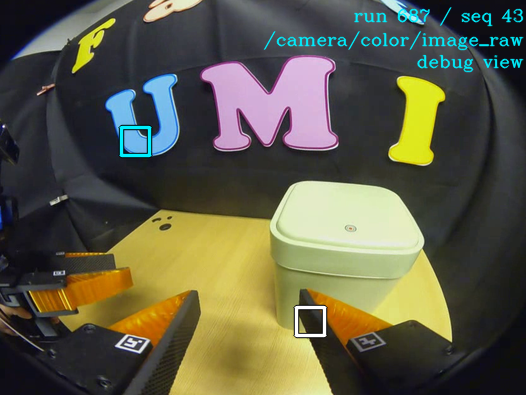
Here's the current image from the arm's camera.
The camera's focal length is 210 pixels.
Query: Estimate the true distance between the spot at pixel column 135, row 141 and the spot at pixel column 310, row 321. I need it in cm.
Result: 76.0 centimetres
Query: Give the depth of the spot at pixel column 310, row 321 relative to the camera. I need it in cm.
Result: 10.7 centimetres
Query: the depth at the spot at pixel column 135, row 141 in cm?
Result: 60.0 centimetres
